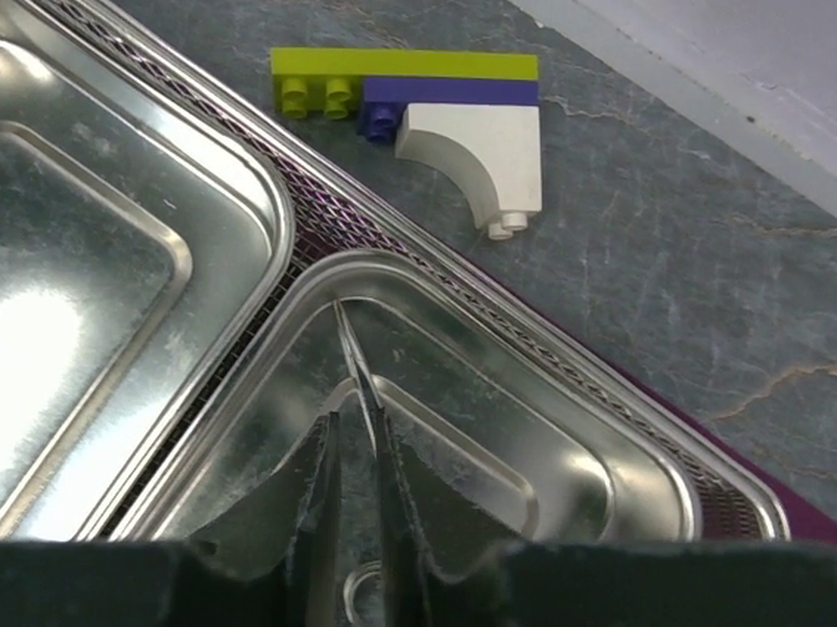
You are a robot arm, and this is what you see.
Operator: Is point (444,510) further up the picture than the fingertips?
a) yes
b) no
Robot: b
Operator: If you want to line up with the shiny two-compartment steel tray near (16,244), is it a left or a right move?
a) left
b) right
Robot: a
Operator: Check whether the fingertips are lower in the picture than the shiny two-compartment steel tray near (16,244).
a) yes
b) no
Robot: a
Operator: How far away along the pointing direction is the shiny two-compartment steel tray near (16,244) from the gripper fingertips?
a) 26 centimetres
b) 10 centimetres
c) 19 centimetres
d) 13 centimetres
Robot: b
